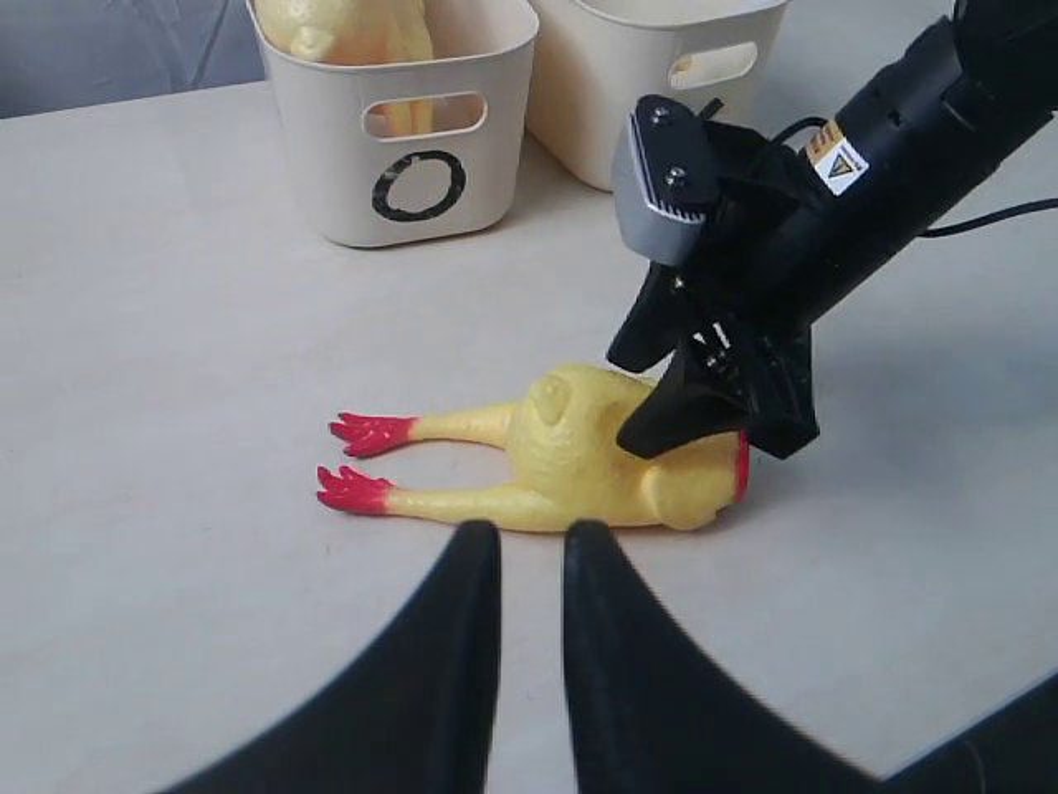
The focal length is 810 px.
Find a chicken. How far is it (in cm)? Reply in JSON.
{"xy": [571, 467], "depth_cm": 40.0}
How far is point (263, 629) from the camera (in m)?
0.39
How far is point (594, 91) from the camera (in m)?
0.61
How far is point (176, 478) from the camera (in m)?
0.44
